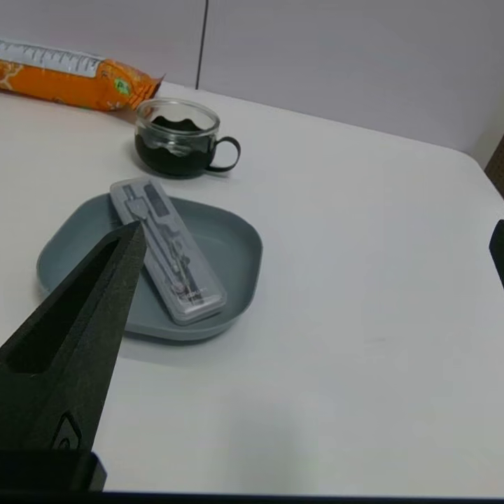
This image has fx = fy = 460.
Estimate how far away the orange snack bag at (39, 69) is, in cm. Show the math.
Actual size: about 5.1 cm
Opposite edges: (35, 97), (44, 47)
Size in the image = sqrt((44 - 35)^2 + (97 - 47)^2) = 51 px
Depth = focal length * actual size / size in the image = 460 * 5.1 / 51 = 46.0 cm
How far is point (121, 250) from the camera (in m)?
0.102
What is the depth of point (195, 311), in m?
0.276
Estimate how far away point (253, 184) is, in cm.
44.5
